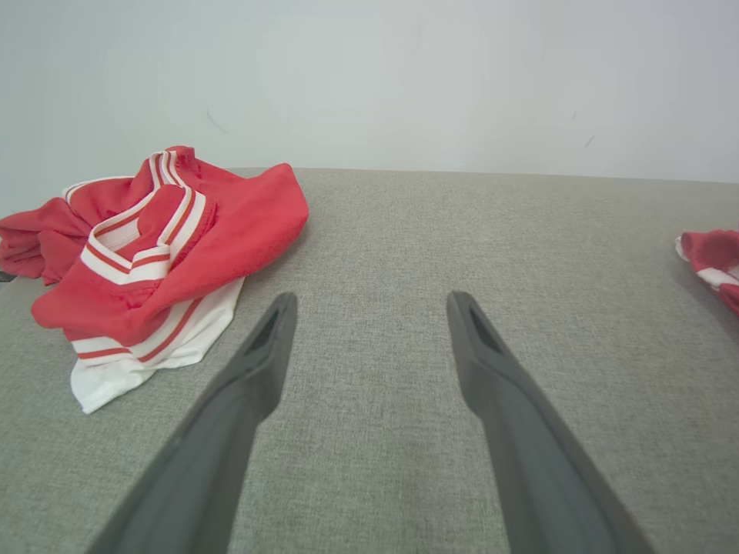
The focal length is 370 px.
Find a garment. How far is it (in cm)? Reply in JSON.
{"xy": [91, 239], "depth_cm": 23.4}
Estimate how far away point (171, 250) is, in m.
0.237
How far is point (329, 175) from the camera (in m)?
0.435
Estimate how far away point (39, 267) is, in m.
0.300
